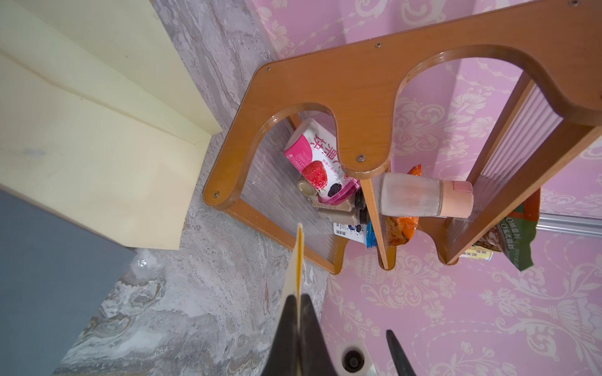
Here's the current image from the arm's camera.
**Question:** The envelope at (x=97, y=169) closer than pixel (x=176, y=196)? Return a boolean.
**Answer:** true

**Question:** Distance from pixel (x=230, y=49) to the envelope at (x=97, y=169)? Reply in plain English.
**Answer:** Roughly 0.178m.

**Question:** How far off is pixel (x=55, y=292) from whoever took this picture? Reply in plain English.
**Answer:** Somewhere near 0.129m.

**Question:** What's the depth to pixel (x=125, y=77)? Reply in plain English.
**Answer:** Depth: 0.153m.

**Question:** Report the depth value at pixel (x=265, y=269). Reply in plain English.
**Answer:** That's 0.332m.

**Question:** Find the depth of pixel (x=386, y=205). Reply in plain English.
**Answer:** I'd say 0.321m.

